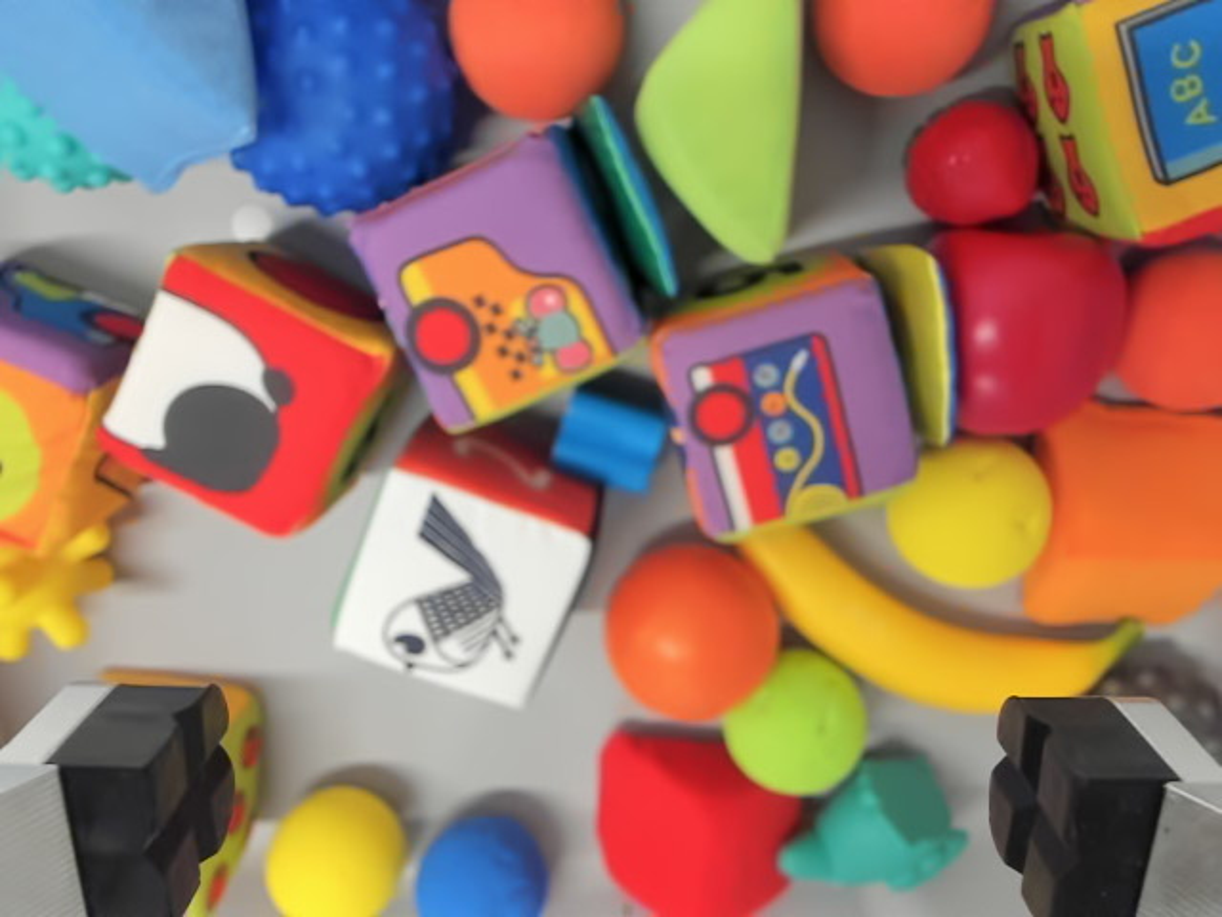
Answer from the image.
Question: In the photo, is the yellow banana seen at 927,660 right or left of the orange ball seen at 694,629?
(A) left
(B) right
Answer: (B) right

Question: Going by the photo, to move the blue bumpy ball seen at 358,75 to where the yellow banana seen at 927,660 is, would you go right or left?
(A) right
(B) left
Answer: (A) right

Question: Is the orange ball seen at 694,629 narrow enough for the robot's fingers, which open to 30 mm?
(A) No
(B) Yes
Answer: (A) No

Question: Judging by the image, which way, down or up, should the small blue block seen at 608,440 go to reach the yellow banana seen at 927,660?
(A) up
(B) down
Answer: (B) down

